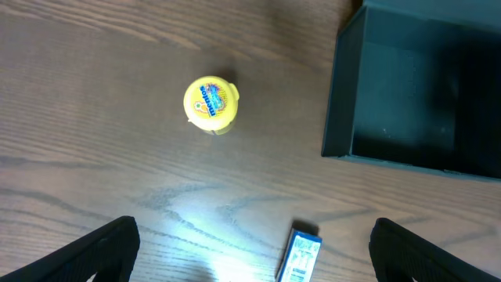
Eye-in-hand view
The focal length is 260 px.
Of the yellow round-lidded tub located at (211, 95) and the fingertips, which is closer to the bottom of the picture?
the fingertips
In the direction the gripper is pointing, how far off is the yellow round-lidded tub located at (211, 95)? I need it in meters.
approximately 0.183 meters
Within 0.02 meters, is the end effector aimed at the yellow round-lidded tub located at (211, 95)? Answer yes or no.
no
